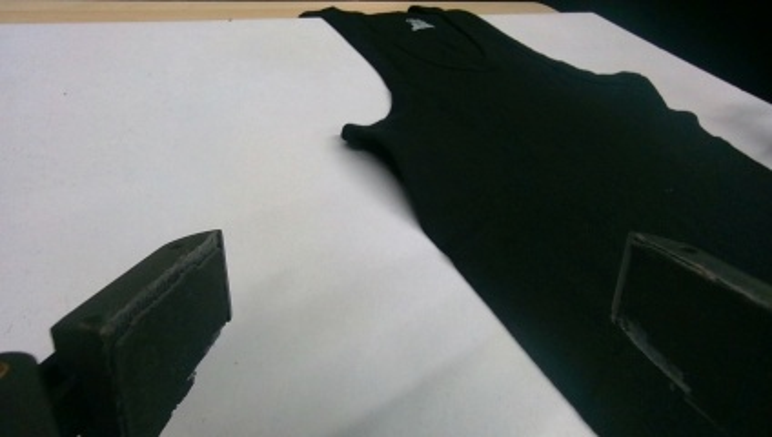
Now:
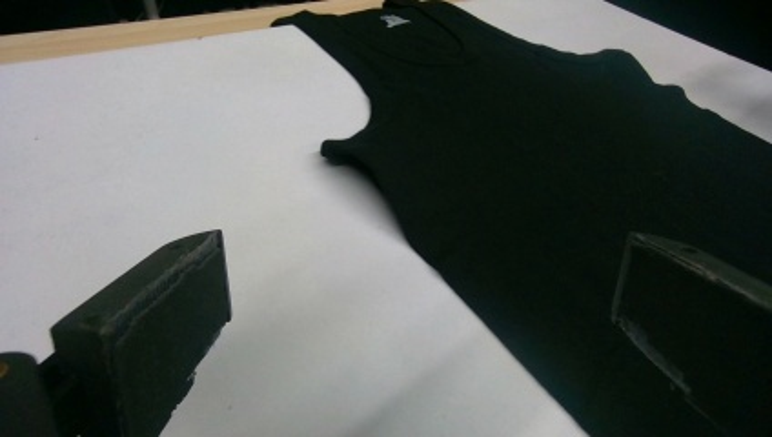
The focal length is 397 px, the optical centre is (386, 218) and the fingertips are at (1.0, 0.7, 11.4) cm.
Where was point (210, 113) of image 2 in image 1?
[234, 90]
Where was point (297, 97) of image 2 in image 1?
[321, 83]
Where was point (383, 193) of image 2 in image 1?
[399, 179]
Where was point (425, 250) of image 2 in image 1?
[438, 237]
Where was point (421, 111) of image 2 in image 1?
[441, 109]
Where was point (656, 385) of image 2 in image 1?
[657, 384]
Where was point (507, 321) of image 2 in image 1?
[517, 314]
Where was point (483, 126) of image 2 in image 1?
[500, 129]
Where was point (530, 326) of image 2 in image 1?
[540, 322]
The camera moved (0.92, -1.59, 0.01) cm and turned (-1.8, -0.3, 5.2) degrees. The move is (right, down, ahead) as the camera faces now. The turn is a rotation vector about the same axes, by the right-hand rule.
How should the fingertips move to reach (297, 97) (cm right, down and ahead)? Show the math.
In image 1: (321, 83)
Lens distortion: small
Corrected for the turn = (321, 83) rotated by (1.8, 0.3, -5.2) degrees = (310, 76)
Parallax in y = 76 - 97 = -21 px
Pixels from centre = 76 - 218 = -142 px
Depth = (focal length · move down - pixels from centre · move ahead) / parallax = (397 · (-1.59) - (-142) · 0.01) / (-21) = (-631.23 - (-1.42)) / (-21) = -629.81 / (-21) = 30.0 cm
Right of the camera = (x - centre x) · depth / focal length = (297 - 386) · 30.0 / 397 = -6.7 cm
Down from the camera = (y - centre y) · depth / focal length = (97 - 218) · 30.0 / 397 = -9.1 cm
Offset = (right, down, depth) - fingertips = (-6.7, -9.1, 30.0) - (1.0, 0.7, 11.4) = (-7.7, -9.8, 18.6) cm
Between the fingers? no
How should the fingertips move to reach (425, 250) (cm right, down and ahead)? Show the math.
In image 1: (438, 237)
Lens distortion: small
Corrected for the turn = (438, 237) rotated by (1.8, 0.3, -5.2) degrees = (441, 220)
Parallax in y = 220 - 250 = -30 px
Pixels from centre = 220 - 218 = 2 px
Depth = (focal length · move down - pixels from centre · move ahead) / parallax = (397 · (-1.59) - 2 · 0.01) / (-30) = (-631.23 - 0.02) / (-30) = -631.25 / (-30) = 21.0 cm
Right of the camera = (x - centre x) · depth / focal length = (425 - 386) · 21.0 / 397 = 2.1 cm
Down from the camera = (y - centre y) · depth / focal length = (250 - 218) · 21.0 / 397 = 1.7 cm
Offset = (right, down, depth) - fingertips = (2.1, 1.7, 21.0) - (1.0, 0.7, 11.4) = (1.1, 1.0, 9.6) cm
Between the fingers? no
